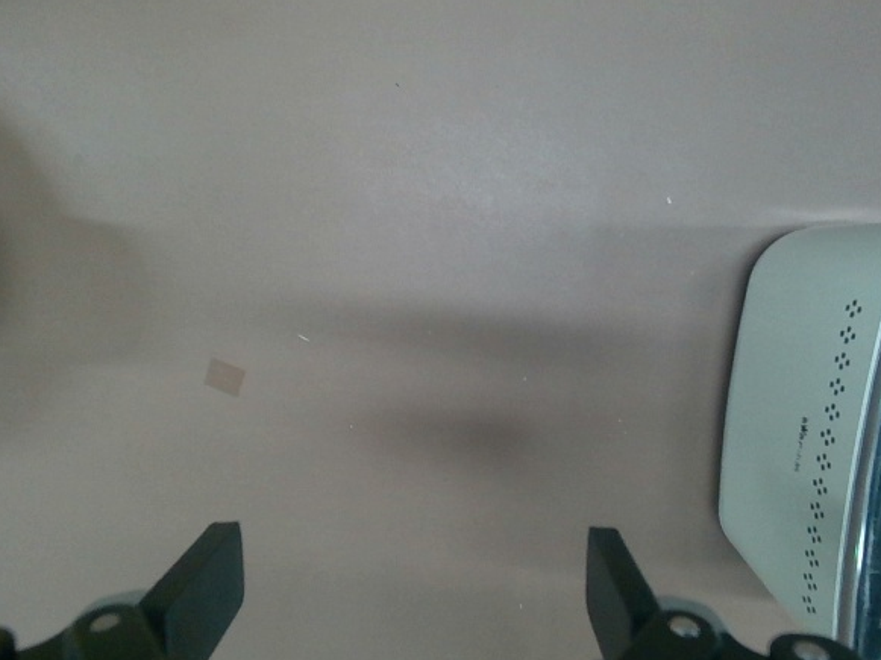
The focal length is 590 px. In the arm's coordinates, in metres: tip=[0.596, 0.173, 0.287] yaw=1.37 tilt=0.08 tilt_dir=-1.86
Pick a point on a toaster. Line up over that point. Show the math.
Toaster: pixel (830, 457)
Going straight down, the gripper lands at: (469, 363)
Gap right in the image ~ 0.189 m
Gap up in the image ~ -0.024 m
Image right, in the arm's axes = (cos(yaw), sin(yaw)) = (cos(1.37), sin(1.37)) = (0.199, 0.980)
Image up, in the arm's axes = (-sin(yaw), cos(yaw)) = (-0.980, 0.199)
Move = gap right * image right + gap up * image up = 0.189 * (0.199, 0.980) + (-0.024) * (-0.980, 0.199) = (0.061, 0.180) m
Goal = tip + move = (0.596, 0.173) + (0.061, 0.180) = (0.657, 0.353) m
Length of the move = sqrt(0.061**2 + 0.180**2) = 0.190 m
Lined up to begin with (within 0.02 m)? 0.190 >= 0.02, so no
